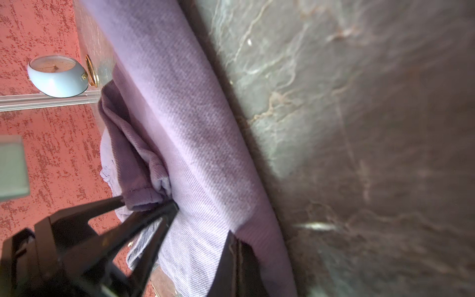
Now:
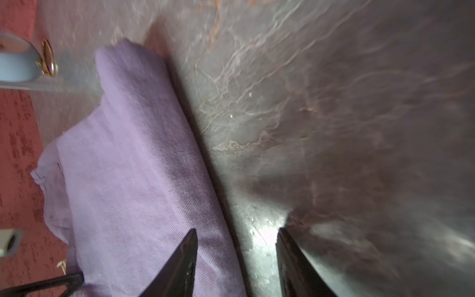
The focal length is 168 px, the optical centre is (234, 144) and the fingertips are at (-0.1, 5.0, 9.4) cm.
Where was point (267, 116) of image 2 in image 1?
[277, 67]
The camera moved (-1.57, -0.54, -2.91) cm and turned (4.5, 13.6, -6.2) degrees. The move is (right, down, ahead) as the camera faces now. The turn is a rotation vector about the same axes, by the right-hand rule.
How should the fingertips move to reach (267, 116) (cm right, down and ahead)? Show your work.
Match in image 1: (277, 67)
Lens distortion: small
Without the rotation = (277, 67) rotated by (-4.5, -13.6, 6.2) degrees = (242, 87)
Disparity in y = 87 - 116 = -29 px
Pixels from centre = 87 - 144 = -57 px
Depth = (focal length * move down - pixels from centre * move ahead) / disparity = (168 * (-0.54) - (-57) * (-2.91)) / (-29) = (-90.72 - 165.87) / (-29) = -256.59 / (-29) = 8.8 cm
Right of the camera = (x - centre x) * depth / focal length = (267 - 234) * 8.8 / 168 = 1.7 cm
Down from the camera = (y - centre y) * depth / focal length = (116 - 144) * 8.8 / 168 = -1.5 cm
From the fingertips = (right, down, depth) - fingertips = (1.7, -1.5, 8.8) - (-0.1, 5.0, 9.4) = (1.8, -6.5, -0.6) cm
Between the fingers? no
